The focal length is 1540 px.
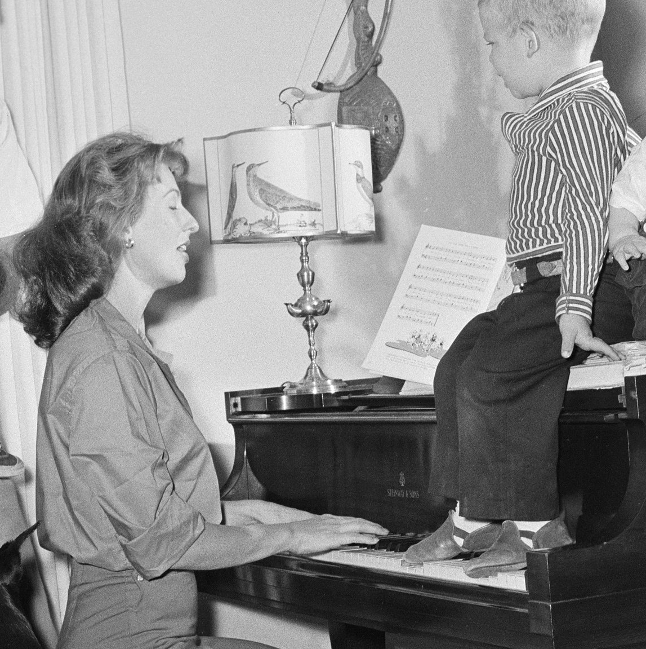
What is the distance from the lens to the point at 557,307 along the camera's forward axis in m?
2.63

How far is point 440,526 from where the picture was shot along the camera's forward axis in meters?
2.87

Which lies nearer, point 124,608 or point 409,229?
point 124,608

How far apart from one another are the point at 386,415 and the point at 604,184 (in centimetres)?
64

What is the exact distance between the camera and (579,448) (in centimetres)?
273

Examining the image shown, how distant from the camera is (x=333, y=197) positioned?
302 centimetres

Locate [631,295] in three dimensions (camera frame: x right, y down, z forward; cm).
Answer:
(53, -5, 264)

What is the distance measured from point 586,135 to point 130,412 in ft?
3.05

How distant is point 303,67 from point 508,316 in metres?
0.76

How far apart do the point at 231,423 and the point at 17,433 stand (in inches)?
20.0

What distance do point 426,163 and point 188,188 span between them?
1.59 feet

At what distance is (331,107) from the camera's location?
316cm

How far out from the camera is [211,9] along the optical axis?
307 cm

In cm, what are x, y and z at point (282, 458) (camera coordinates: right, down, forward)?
(-8, 28, 316)

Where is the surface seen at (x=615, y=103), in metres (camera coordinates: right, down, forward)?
(0.52, -0.39, 2.71)

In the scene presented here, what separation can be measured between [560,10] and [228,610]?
1471 mm

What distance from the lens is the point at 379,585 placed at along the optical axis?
106 inches

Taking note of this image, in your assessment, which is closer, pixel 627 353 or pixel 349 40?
pixel 627 353

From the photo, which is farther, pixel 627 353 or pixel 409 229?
pixel 409 229

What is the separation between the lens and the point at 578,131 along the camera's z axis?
2.68m

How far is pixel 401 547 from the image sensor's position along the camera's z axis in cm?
288
